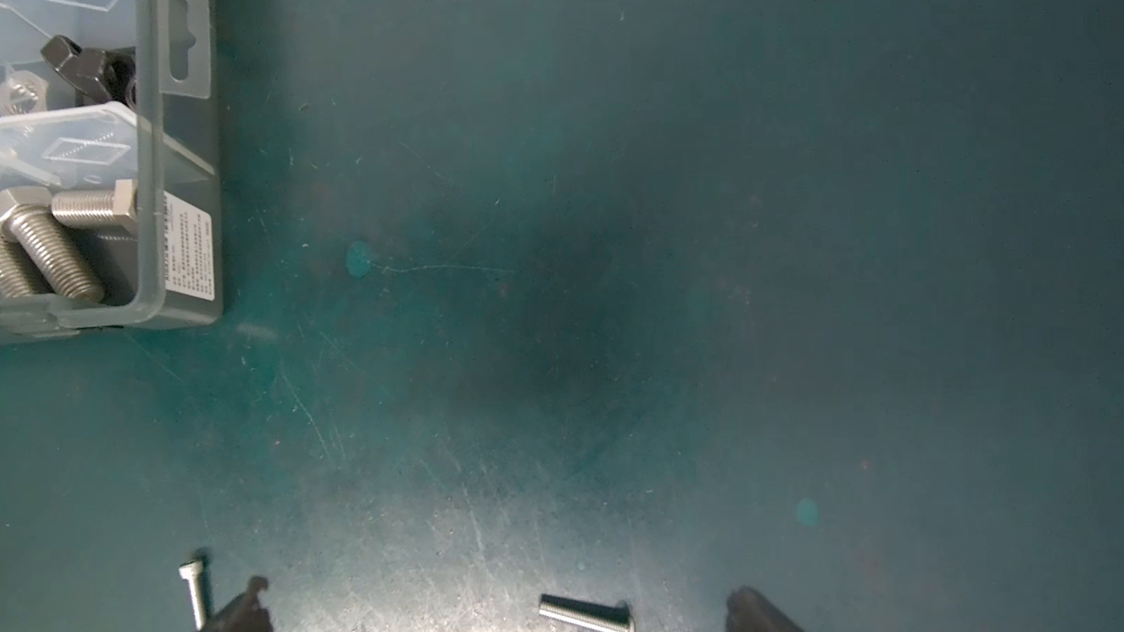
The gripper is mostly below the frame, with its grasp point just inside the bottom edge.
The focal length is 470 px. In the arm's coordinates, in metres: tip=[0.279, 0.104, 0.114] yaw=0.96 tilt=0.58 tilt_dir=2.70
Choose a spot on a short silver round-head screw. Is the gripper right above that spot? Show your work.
Short silver round-head screw: at (587, 614)
Going straight down, the gripper lands at: (515, 507)
Error right in the image ≈ 0.029 m
Error up in the image ≈ -0.040 m
Image right, in the arm's axes = (cos(yaw), sin(yaw)) = (cos(0.96), sin(0.96)) = (0.574, 0.819)
Image up, in the arm's axes = (-sin(yaw), cos(yaw)) = (-0.819, 0.574)
Move = error right × image right + error up × image up = 0.029 × (0.574, 0.819) + (-0.040) × (-0.819, 0.574) = (0.049, 0.001) m
New position = tip + move = (0.279, 0.104) + (0.049, 0.001) = (0.328, 0.105) m
Length of the move = √(0.049² + 0.001²) = 0.049 m
Lined up (within 0.02 m)? 0.049 ≥ 0.02, so no
